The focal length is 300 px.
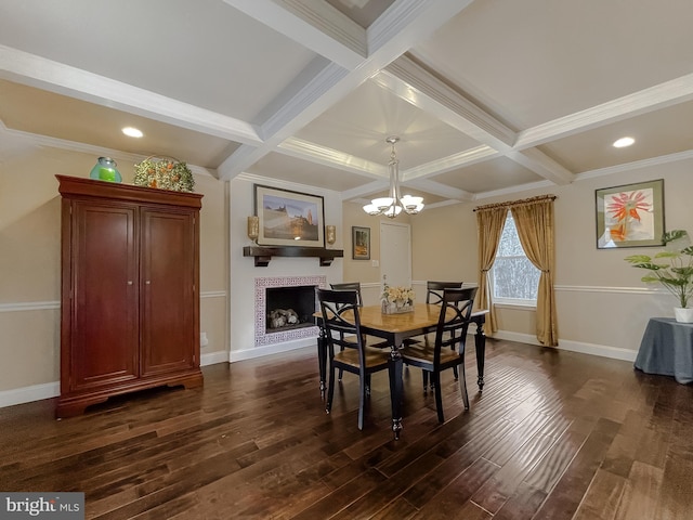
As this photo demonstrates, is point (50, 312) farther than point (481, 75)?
Yes

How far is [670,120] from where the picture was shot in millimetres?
2611

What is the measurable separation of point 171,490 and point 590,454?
247cm

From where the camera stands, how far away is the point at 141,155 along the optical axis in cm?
330

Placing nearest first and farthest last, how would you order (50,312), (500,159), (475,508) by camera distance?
1. (475,508)
2. (50,312)
3. (500,159)

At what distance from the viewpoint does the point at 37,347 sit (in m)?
2.77

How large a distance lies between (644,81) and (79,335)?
15.5ft

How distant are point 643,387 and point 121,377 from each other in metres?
4.86

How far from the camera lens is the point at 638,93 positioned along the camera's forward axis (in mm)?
2234

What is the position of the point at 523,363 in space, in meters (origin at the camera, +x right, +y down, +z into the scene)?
(2.13, 1.25, 3.62)

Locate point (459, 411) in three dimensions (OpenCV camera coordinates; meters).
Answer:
(0.92, 1.23, 2.44)

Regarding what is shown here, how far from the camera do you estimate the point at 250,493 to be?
5.18ft

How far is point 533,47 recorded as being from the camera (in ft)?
5.80

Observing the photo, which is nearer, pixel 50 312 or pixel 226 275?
pixel 50 312

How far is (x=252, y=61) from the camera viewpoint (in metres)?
1.88

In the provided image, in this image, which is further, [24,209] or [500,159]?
[500,159]

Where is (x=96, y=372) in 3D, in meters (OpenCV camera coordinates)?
(-2.14, 0.96, 2.57)

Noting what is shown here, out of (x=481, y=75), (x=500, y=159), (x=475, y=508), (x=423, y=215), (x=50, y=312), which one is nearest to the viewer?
(x=475, y=508)

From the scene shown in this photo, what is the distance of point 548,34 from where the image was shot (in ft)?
5.49

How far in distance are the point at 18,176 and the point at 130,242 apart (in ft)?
3.85

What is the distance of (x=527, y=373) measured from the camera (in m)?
3.29

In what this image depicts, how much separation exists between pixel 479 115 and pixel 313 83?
1.37m

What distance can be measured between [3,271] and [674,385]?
248 inches
